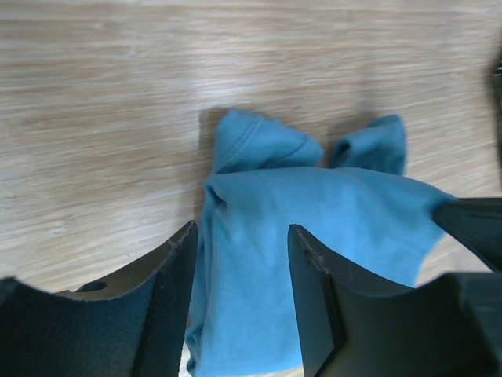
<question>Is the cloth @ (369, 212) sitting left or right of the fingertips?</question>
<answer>right</answer>
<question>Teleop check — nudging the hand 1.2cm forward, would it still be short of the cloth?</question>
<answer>Yes.</answer>
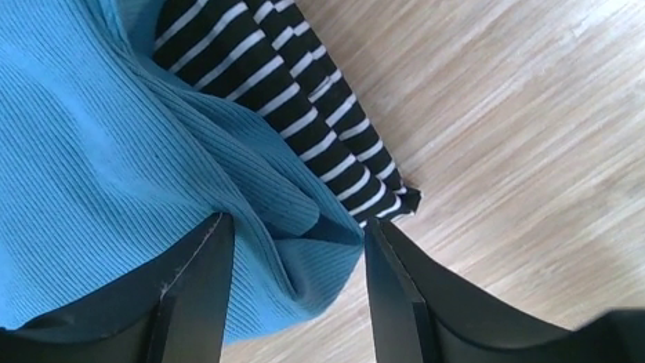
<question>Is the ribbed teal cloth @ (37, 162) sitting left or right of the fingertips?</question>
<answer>left</answer>
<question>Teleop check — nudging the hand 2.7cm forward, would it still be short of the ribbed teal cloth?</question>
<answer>No.</answer>
